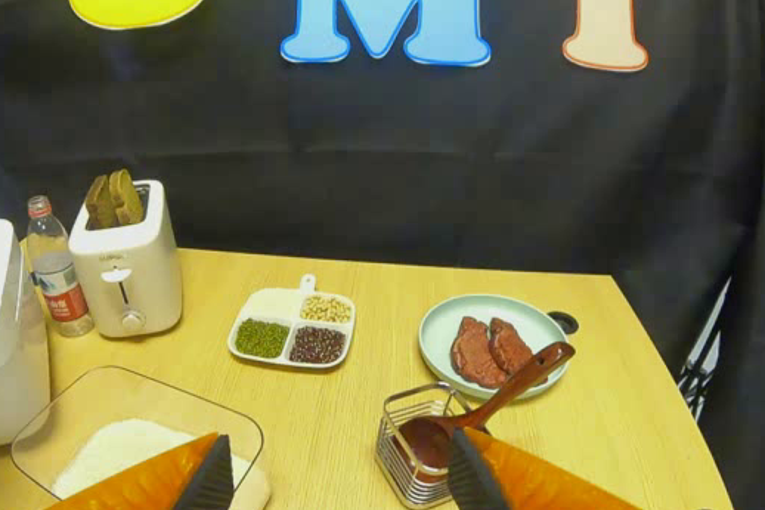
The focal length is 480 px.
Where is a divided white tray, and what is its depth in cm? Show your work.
Location: (272, 306)
Edges: (240, 312), (353, 327)
Apparent span = √((353 − 240)² + (327 − 312)²) = 114 px
Real span ≈ 15.7 cm
Depth = focal length × real span ÷ apparent span = 480 × 15.7 ÷ 114 = 66.1 cm
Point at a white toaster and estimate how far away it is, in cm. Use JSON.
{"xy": [121, 255], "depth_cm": 53.5}
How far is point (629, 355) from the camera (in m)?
0.570
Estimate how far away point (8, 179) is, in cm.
79.0
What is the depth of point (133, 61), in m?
0.705
